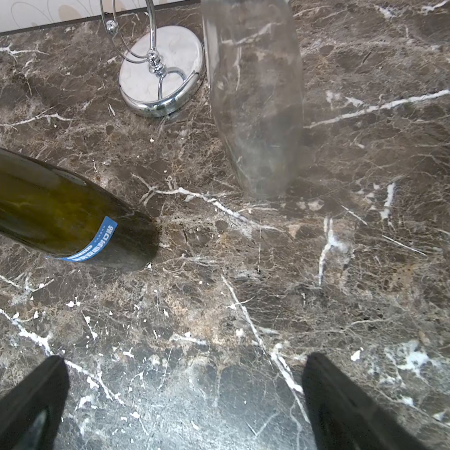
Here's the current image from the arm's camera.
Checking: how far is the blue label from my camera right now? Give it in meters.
0.246
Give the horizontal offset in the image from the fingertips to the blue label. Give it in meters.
0.086 left
